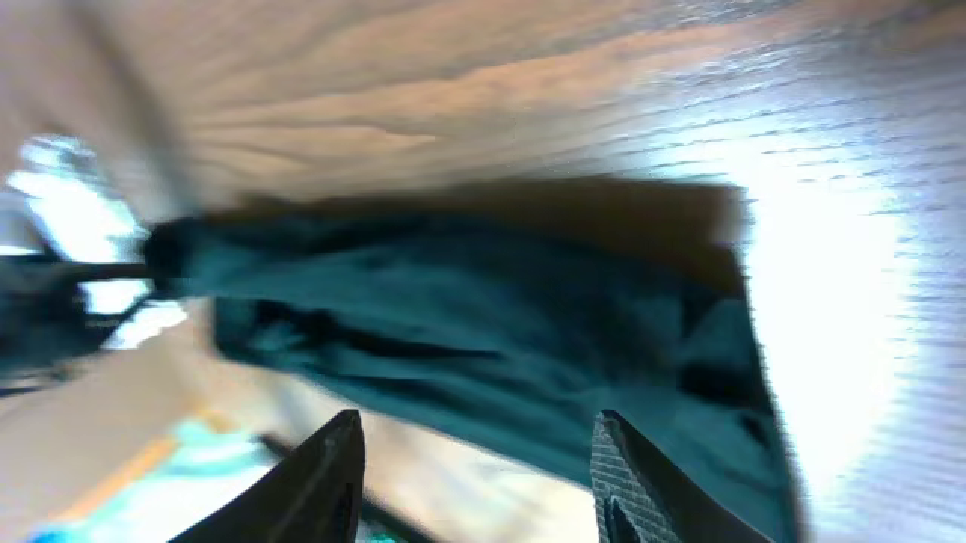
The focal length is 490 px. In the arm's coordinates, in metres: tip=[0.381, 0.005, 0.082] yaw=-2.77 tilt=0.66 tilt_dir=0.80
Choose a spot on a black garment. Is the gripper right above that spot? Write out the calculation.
Black garment: pixel (488, 331)
Going straight down, the gripper lands at: (620, 269)
Gap right in the image ≈ -0.033 m
Gap up in the image ≈ -0.031 m
Image right, in the arm's axes = (cos(yaw), sin(yaw)) = (cos(-2.77), sin(-2.77)) = (-0.932, -0.363)
Image up, in the arm's axes = (-sin(yaw), cos(yaw)) = (0.363, -0.932)
Move = gap right * image right + gap up * image up = -0.033 * (-0.932, -0.363) + (-0.031) * (0.363, -0.932) = (0.020, 0.041) m
New position = tip + move = (0.381, 0.005) + (0.020, 0.041) = (0.401, 0.046) m
Length of the move = sqrt(0.020^2 + 0.041^2) = 0.046 m
Lined up (within 0.02 m)? 0.046 >= 0.02, so no
